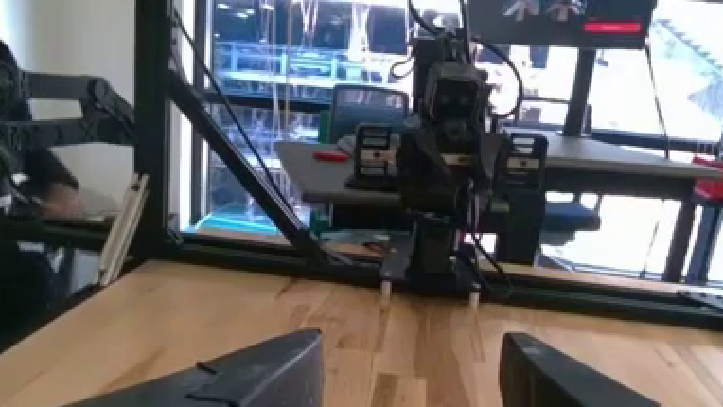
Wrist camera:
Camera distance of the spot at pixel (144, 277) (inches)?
~28.2 in.
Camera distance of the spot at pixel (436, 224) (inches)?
~28.9 in.
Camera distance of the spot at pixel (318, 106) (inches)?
~141.6 in.
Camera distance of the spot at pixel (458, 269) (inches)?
~29.8 in.
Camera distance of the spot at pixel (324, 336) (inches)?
~23.8 in.
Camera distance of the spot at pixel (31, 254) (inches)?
~31.7 in.
